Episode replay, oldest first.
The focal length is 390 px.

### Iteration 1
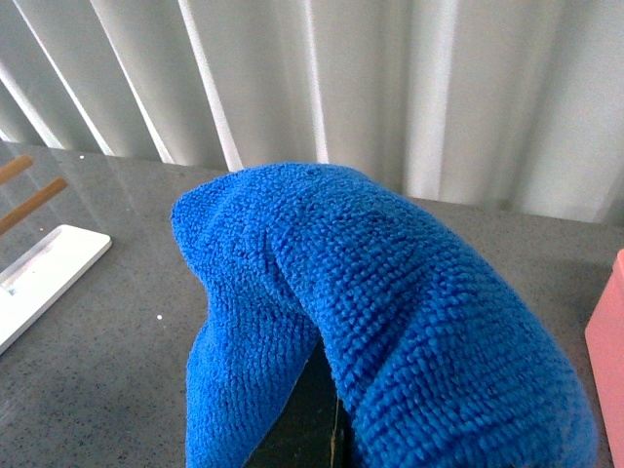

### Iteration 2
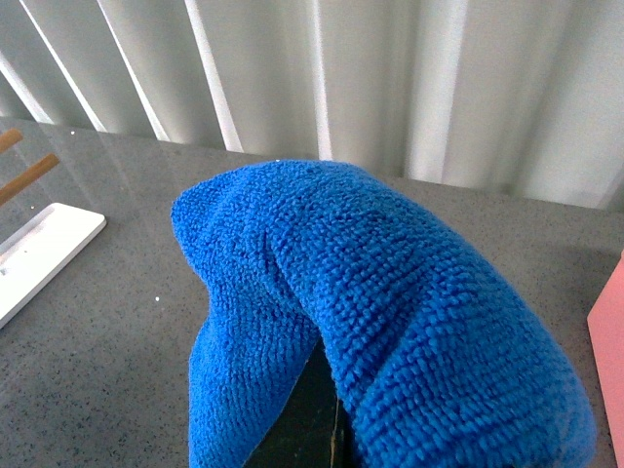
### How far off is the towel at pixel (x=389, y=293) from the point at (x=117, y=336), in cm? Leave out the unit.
42.3

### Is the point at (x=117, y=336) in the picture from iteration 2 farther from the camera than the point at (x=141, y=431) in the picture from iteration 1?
yes

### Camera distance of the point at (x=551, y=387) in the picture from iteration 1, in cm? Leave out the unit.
6.7

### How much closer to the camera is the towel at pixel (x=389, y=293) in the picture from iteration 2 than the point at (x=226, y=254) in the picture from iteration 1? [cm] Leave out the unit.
2.6

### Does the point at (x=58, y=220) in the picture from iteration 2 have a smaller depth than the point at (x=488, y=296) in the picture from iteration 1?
no

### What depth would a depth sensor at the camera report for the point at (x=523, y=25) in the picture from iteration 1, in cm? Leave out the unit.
39.7

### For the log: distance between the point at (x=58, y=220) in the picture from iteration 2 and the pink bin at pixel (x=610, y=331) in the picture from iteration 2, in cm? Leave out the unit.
66.6

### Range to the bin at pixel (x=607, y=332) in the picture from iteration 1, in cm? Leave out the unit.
32.1

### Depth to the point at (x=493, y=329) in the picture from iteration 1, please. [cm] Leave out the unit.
6.8

